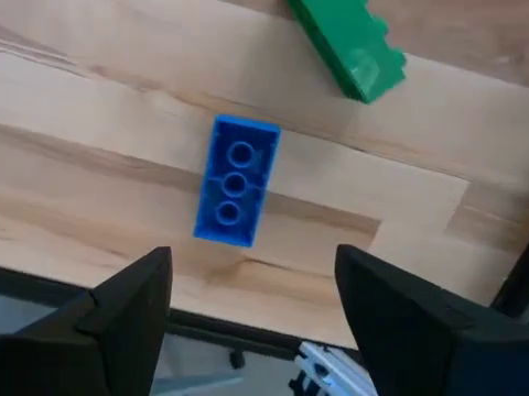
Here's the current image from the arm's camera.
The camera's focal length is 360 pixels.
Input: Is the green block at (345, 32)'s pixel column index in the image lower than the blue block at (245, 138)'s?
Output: No.
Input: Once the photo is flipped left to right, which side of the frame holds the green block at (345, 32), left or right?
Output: Left.
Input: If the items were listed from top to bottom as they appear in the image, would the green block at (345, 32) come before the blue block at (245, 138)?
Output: Yes.
